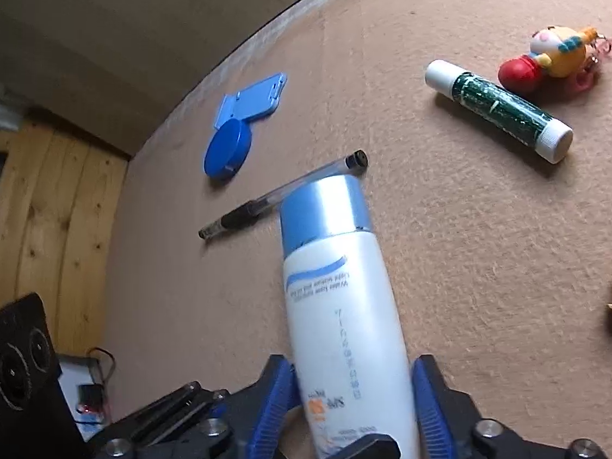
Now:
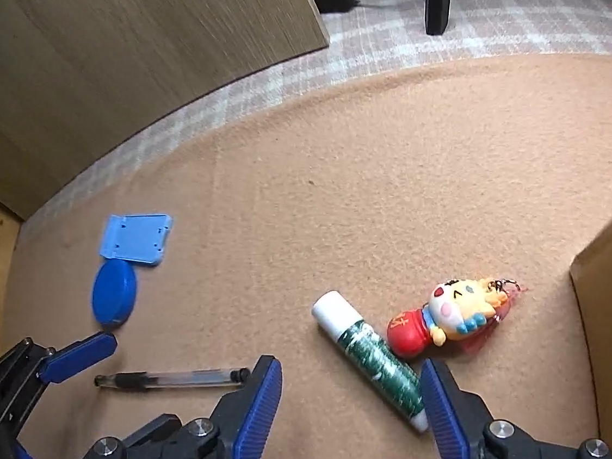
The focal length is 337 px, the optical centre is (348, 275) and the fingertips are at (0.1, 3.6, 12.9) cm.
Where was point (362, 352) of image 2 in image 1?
[476, 88]
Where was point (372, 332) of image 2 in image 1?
[483, 78]
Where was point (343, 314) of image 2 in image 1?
[453, 70]
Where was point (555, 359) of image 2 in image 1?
out of view
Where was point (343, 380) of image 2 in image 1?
[463, 137]
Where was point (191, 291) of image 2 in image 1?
[307, 117]
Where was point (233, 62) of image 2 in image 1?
out of view
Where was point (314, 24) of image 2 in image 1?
out of view
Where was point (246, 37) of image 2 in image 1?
out of view
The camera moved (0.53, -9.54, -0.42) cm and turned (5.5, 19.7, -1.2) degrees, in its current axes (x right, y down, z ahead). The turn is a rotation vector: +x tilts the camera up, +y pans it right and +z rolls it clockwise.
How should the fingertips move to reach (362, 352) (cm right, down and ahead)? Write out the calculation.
In image 1: (476, 88)
Lens distortion: too large to triangulate
Depth ≈ 13.7 cm
Right of the camera = (x - centre x) * depth / focal length = (362 - 348) * 13.7 / 337 = 0.6 cm
Down from the camera = (y - centre y) * depth / focal length = (352 - 275) * 13.7 / 337 = 3.1 cm
From the fingertips = (right, down, depth) - fingertips = (0.6, 3.1, 13.7) - (0.1, 3.6, 12.9) = (0.5, -0.5, 0.8) cm
Is that point where the fingertips would close? maybe
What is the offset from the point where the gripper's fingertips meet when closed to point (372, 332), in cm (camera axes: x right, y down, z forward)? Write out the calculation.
In image 1: (483, 78)
Lens distortion: too large to triangulate
Depth ≈ 14.0 cm
Right of the camera = (x - centre x) * depth / focal length = (372 - 348) * 14.0 / 337 = 1.0 cm
Down from the camera = (y - centre y) * depth / focal length = (332 - 275) * 14.0 / 337 = 2.4 cm
From the fingertips = (right, down, depth) - fingertips = (1.0, 2.4, 14.0) - (0.1, 3.6, 12.9) = (0.9, -1.2, 1.1) cm
Is that point where the fingertips would close? maybe
